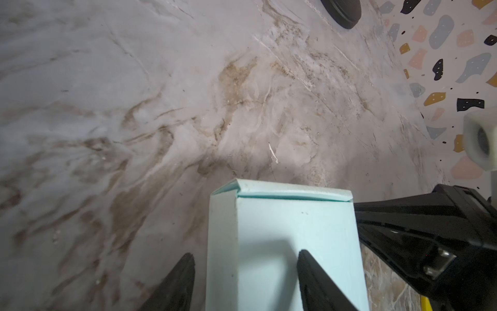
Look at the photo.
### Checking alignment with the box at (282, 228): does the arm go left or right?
With the gripper as reference, the box at (282, 228) sits to the right.

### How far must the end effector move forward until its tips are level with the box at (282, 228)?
In the pointing direction, the distance still to close between the jaws and the box at (282, 228) is 9 millimetres.

